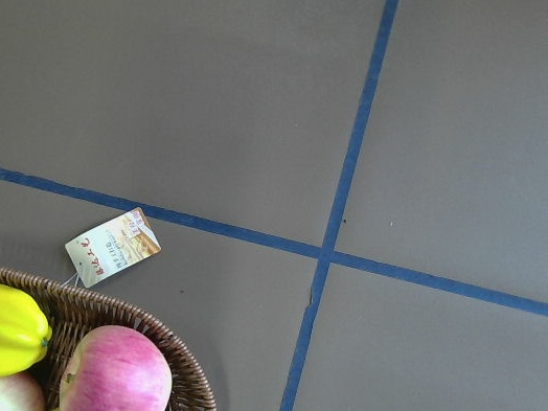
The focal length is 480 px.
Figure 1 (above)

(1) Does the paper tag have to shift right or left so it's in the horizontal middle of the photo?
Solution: Right
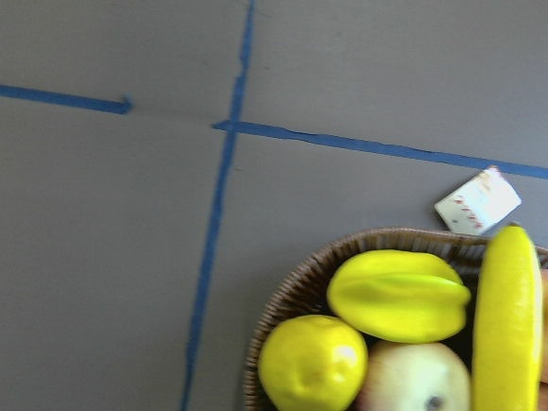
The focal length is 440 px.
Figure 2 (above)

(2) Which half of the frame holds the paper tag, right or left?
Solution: Right
